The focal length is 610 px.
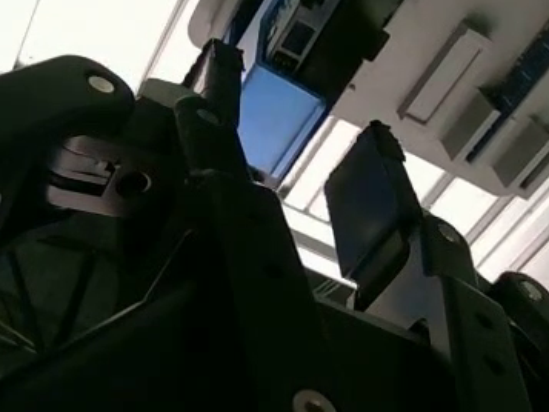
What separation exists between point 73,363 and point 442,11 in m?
0.270

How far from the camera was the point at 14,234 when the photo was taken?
0.314 ft

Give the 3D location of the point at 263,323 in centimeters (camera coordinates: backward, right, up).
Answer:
(-7.6, -0.1, -1.4)

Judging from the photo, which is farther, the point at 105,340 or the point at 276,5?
the point at 276,5

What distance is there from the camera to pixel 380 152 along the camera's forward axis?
0.146 m

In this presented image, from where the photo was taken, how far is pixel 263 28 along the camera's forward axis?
0.537 feet

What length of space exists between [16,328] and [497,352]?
5.262ft

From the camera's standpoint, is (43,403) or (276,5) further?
(276,5)

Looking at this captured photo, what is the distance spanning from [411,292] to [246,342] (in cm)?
5.1

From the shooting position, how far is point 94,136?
0.335 ft

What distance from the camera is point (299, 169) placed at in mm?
355

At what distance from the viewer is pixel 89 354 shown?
0.236 feet

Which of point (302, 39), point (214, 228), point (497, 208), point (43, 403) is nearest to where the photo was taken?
point (43, 403)

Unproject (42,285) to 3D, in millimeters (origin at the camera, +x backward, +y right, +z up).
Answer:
(-1469, -559, -189)

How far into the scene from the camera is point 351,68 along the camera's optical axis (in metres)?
0.154

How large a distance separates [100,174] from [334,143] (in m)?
0.249

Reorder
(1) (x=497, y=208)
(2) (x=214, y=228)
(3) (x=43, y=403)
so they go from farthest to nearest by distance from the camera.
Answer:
(1) (x=497, y=208) → (2) (x=214, y=228) → (3) (x=43, y=403)

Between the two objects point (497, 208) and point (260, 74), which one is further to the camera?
point (497, 208)

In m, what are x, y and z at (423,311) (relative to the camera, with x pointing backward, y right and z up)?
(-0.106, 0.025, -0.018)

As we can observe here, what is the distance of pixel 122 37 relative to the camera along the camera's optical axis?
30.6cm

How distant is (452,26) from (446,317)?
0.234 m

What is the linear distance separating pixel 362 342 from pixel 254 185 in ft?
0.096

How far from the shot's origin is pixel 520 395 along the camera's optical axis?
0.088 meters
